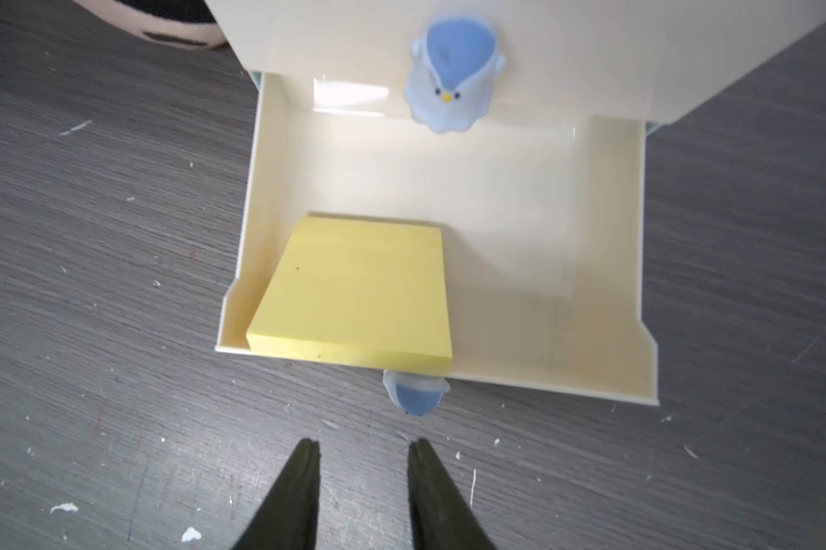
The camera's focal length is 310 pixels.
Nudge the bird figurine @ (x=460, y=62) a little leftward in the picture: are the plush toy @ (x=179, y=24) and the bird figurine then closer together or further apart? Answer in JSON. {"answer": "closer together"}
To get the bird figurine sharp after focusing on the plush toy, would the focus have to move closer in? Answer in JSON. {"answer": "yes"}
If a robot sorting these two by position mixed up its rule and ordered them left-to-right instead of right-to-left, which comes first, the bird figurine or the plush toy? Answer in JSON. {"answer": "the plush toy"}
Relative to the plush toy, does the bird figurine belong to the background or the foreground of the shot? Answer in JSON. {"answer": "the foreground"}
